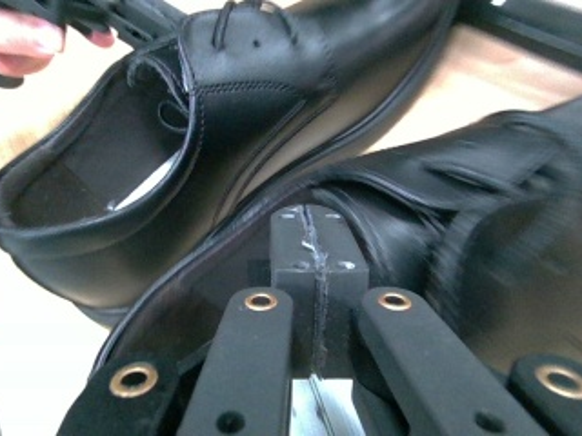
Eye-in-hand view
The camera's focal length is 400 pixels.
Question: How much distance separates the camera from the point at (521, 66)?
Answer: 22.9 centimeters

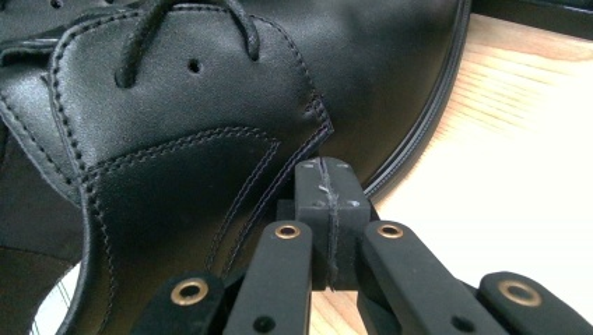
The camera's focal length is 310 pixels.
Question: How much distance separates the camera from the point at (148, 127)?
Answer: 7.1 centimeters

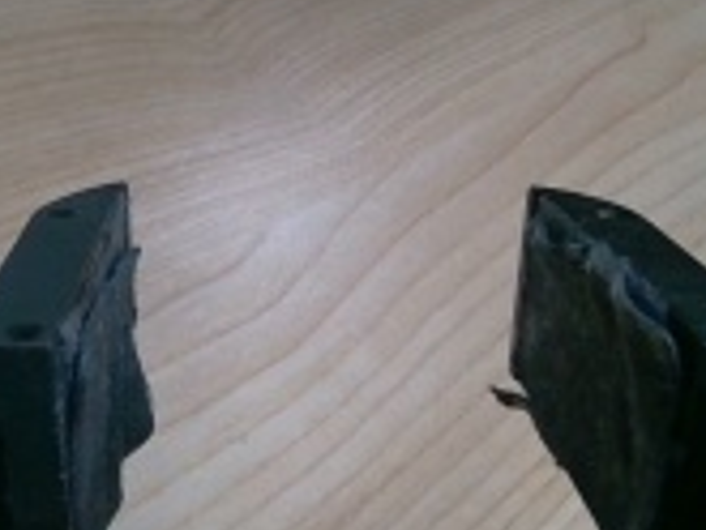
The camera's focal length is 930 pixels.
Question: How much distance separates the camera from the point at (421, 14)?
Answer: 23.5 centimeters

